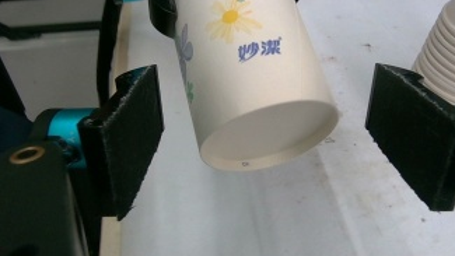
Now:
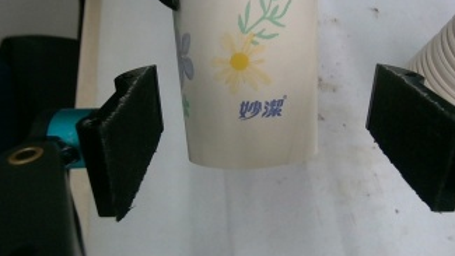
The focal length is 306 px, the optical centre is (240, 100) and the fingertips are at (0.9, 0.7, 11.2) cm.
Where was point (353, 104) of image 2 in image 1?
[361, 125]
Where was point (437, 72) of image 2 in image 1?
[430, 81]
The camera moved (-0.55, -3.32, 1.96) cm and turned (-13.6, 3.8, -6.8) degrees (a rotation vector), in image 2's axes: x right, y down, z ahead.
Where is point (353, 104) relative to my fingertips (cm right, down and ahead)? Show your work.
Match in image 1: (361, 125)
Lens distortion: small
Without the rotation = (361, 125) rotated by (13.6, -3.8, 6.8) degrees = (339, 65)
Disparity in y = 65 - 104 = -39 px
Pixels from centre = 65 - 100 = -35 px
Depth = (focal length * move down - pixels from centre * move ahead) / disparity = (306 * (-3.32) - (-35) * 1.96) / (-39) = (-1015.92 - (-68.6)) / (-39) = -947.32 / (-39) = 24.3 cm
Right of the camera = (x - centre x) * depth / focal length = (353 - 240) * 24.3 / 306 = 9.0 cm
Down from the camera = (y - centre y) * depth / focal length = (104 - 100) * 24.3 / 306 = 0.3 cm
Offset = (right, down, depth) - fingertips = (9.0, 0.3, 24.3) - (0.9, 0.7, 11.2) = (8.1, -0.4, 13.1) cm
If I closed now, would that point be between the fingertips? no
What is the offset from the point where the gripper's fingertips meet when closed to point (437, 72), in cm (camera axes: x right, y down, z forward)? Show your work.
Match in image 1: (430, 81)
Lens distortion: small
Without the rotation = (430, 81) rotated by (13.6, -3.8, 6.8) degrees = (414, 30)
Disparity in y = 30 - 72 = -42 px
Pixels from centre = 30 - 100 = -70 px
Depth = (focal length * move down - pixels from centre * move ahead) / disparity = (306 * (-3.32) - (-70) * 1.96) / (-42) = (-1015.92 - (-137.2)) / (-42) = -878.72 / (-42) = 20.9 cm
Right of the camera ≈ 13.6 cm
Down from the camera ≈ -2.0 cm
Offset = (right, down, depth) - fingertips = (13.6, -2.0, 20.9) - (0.9, 0.7, 11.2) = (12.7, -2.7, 9.7) cm
If I closed now, would that point be between the fingertips? no
